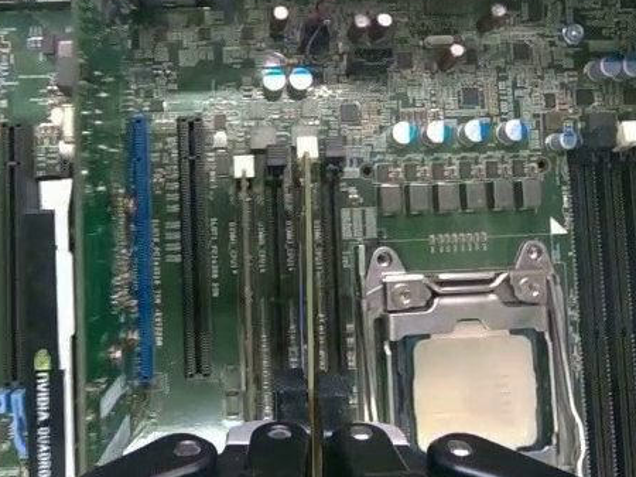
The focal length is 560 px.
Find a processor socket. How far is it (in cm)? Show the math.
Location: (472, 375)
Edge pixels: (413, 385), (536, 383)
Size in pixels = sqrt((536 - 413)^2 + (385 - 383)^2) = 123 px
Actual size ≈ 4.4 cm
Distance = focal length * actual size / size in pixels = 560 * 4.4 / 123 = 20.0 cm
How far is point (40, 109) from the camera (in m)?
0.201
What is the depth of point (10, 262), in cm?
19.1
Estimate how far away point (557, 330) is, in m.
0.200
